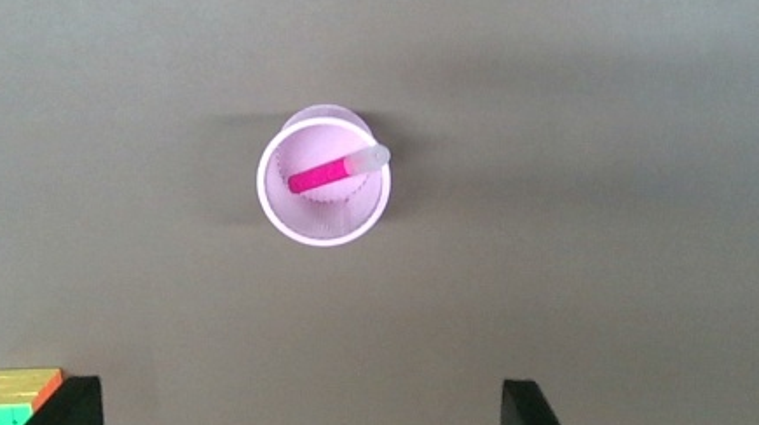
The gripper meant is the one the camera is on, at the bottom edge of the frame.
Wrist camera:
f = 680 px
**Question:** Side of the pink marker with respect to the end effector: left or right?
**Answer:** Right.

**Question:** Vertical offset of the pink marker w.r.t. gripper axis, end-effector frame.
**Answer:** Up 3.7 cm.

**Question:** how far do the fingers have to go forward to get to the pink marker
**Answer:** Approximately 28.7 cm.

